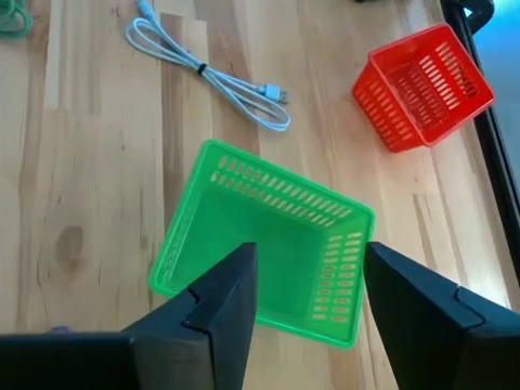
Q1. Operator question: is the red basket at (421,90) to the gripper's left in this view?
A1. nope

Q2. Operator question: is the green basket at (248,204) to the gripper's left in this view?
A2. yep

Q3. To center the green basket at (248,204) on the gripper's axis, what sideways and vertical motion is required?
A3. 4.0 cm to the left, 5.9 cm down

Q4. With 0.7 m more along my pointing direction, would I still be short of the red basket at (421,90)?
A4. nope

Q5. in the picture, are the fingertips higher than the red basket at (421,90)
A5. nope

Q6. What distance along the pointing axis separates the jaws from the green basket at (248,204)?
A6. around 19.1 cm

